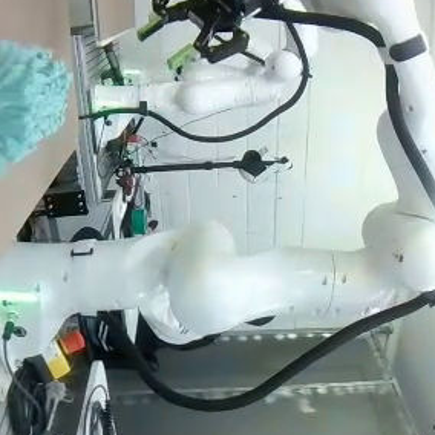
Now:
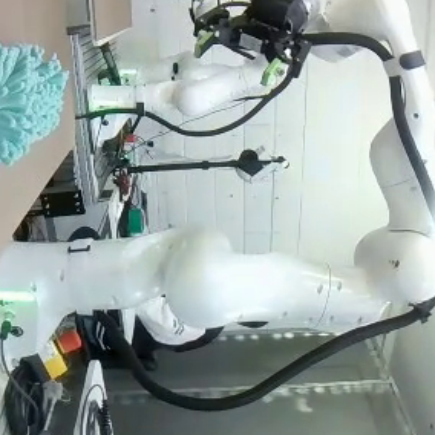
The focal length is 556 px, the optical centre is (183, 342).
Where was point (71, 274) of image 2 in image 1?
[74, 275]
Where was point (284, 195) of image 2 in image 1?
[286, 195]
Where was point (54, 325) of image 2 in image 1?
[57, 326]
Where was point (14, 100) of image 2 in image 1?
[19, 99]
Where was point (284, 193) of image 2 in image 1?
[286, 194]
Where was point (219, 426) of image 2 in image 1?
[222, 427]
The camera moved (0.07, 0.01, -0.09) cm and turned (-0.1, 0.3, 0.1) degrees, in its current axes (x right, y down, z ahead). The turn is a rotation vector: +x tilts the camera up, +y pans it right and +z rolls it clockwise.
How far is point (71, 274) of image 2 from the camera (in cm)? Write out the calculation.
Match in image 1: (74, 275)
Lens distortion: small
Corrected for the turn = (74, 275) rotated by (0.1, -0.3, -0.1) degrees = (71, 274)
Shift in x = 71 - 71 = 0 px, too small to triangulate
Estimated depth: about 80.8 cm
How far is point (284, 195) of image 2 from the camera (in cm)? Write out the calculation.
Match in image 1: (286, 195)
Lens distortion: too large to triangulate
Estimated depth: about 306.1 cm
